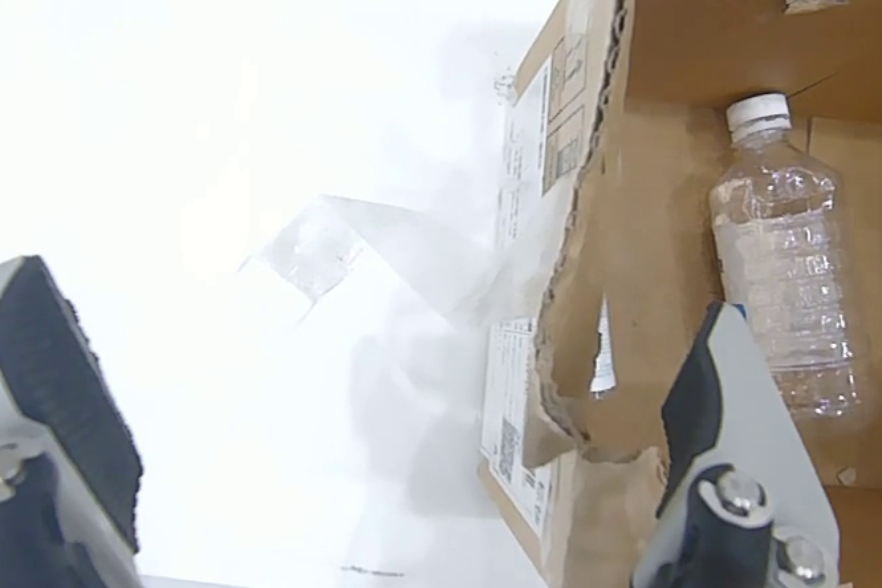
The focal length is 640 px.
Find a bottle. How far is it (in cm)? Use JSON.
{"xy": [776, 197], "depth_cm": 33.2}
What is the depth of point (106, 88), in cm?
37.1
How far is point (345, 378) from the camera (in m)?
0.371
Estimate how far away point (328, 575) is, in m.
0.369
